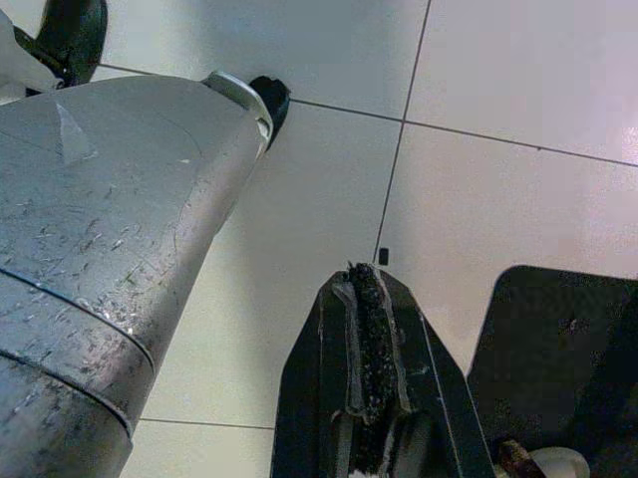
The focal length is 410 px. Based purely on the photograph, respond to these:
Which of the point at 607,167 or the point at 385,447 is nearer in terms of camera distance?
the point at 385,447

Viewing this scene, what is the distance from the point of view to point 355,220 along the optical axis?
2.150 feet

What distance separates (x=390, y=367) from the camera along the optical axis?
7.2cm

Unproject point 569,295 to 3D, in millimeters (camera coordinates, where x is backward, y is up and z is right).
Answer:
(-693, -106, 431)

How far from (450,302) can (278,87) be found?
44.5 cm

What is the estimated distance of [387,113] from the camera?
61.9 centimetres

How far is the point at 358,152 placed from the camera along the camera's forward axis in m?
0.630

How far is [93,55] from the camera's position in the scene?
0.536 metres

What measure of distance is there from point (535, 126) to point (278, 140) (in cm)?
40.7

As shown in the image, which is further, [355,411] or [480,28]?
[480,28]

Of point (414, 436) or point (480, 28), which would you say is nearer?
point (414, 436)

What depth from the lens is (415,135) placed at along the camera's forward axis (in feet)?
2.050

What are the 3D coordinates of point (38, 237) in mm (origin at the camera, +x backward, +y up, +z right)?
(-75, -1, -52)

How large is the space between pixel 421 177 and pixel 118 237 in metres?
0.597

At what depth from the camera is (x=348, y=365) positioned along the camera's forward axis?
73 millimetres

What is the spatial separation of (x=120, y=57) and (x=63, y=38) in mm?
68

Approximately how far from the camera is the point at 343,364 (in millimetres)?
73

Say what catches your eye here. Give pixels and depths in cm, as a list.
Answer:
- pale tiled floor [498, 81]: 61.7 cm
